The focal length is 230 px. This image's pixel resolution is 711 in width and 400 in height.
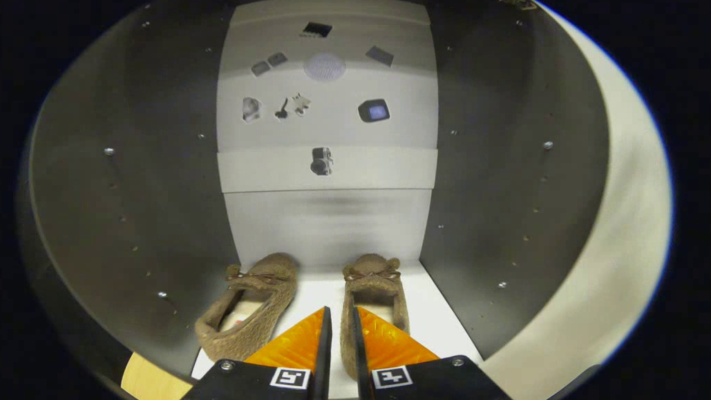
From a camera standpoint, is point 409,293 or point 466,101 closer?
point 466,101

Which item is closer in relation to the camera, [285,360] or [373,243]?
[285,360]

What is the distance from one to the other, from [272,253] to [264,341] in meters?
0.22

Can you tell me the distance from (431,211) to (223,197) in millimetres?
371

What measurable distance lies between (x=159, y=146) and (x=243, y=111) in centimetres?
17.4

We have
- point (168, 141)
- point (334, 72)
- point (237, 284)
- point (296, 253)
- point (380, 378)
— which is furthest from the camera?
point (296, 253)

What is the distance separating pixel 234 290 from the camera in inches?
9.39

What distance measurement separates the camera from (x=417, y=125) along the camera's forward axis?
1.185 feet

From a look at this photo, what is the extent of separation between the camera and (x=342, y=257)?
16.20 inches

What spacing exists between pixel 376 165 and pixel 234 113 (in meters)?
0.26

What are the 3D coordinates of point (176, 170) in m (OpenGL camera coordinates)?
(-0.211, 0.045, -0.206)

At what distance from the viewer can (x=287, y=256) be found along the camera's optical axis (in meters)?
0.39

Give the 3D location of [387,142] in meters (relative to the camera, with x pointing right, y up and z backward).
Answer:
(0.053, 0.109, -0.363)

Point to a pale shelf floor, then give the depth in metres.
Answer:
(438, 318), 0.277 metres

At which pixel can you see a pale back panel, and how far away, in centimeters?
(326, 132), 34.5 centimeters

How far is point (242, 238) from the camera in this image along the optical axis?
0.37 m

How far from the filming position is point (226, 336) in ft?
0.49

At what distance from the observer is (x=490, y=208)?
23.6 centimetres

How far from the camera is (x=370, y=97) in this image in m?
0.34
